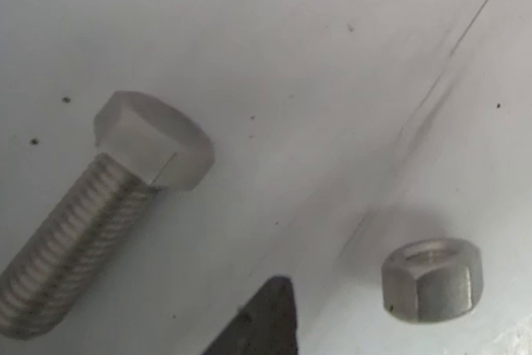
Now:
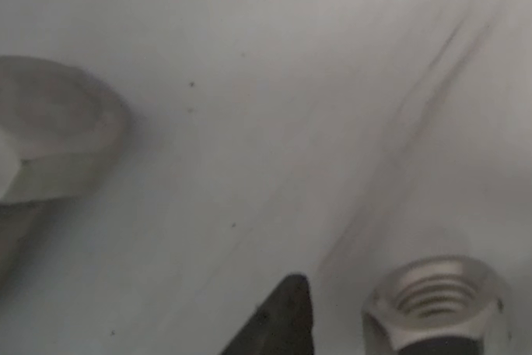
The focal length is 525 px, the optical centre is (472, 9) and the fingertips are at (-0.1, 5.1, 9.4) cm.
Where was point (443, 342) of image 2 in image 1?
[447, 271]
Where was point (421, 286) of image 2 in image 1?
[419, 252]
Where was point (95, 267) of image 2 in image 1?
[166, 260]
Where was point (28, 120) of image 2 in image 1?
[166, 129]
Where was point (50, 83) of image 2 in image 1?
[165, 110]
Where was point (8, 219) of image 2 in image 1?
[129, 208]
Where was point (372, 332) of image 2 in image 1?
[391, 279]
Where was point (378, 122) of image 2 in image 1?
[385, 142]
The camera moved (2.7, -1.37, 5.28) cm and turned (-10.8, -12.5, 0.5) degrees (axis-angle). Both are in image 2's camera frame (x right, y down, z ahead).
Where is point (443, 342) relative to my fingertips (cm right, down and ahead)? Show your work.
Same point in image 1: (447, 271)
Lens distortion: small
With the camera's turn undone = (447, 271) rotated by (10.8, 12.5, -0.5) degrees = (562, 159)
Shift in y = 159 - 342 = -183 px
Pixels from centre = 159 - 9 = 150 px
Depth = (focal length * move down - pixels from centre * move ahead) / shift = (525 * (-1.37) - 150 * 5.28) / (-183) = (-719.25 - 792) / (-183) = -1511.25 / (-183) = 8.3 cm
Right of the camera ≈ -0.5 cm
Down from the camera ≈ 4.9 cm
Offset = (right, down, depth) - fingertips = (-0.5, 4.9, 8.3) - (-0.1, 5.1, 9.4) = (-0.4, -0.2, -1.1) cm
If I closed now, would that point be between the fingertips? yes
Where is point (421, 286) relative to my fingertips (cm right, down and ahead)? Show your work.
Same point in image 1: (419, 252)
Lens distortion: small
With the camera's turn undone = (419, 252) rotated by (10.8, 12.5, -0.5) degrees = (536, 140)
Shift in y = 140 - 286 = -146 px
Pixels from centre = 140 - 9 = 131 px
Depth = (focal length * move down - pixels from centre * move ahead) / shift = (525 * (-1.37) - 131 * 5.28) / (-146) = (-719.25 - 691.68) / (-146) = -1410.93 / (-146) = 9.7 cm
Right of the camera ≈ -0.9 cm
Down from the camera ≈ 4.8 cm
Offset = (right, down, depth) - fingertips = (-0.9, 4.8, 9.7) - (-0.1, 5.1, 9.4) = (-0.8, -0.3, 0.3) cm
If I closed now, would that point be between the fingertips? yes
